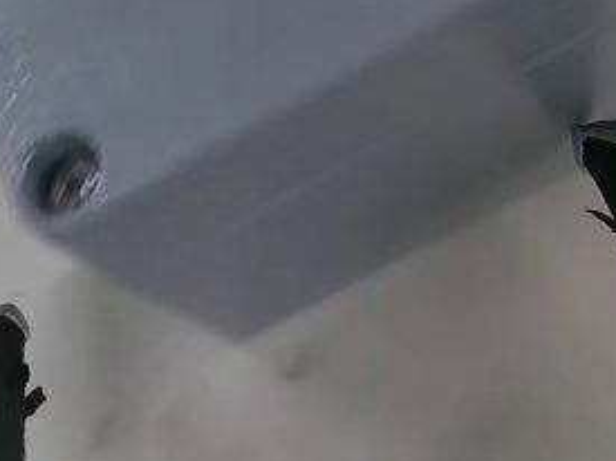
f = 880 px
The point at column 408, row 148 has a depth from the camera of 3 in.
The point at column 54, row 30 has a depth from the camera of 3 in.
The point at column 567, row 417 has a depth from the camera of 4 in.
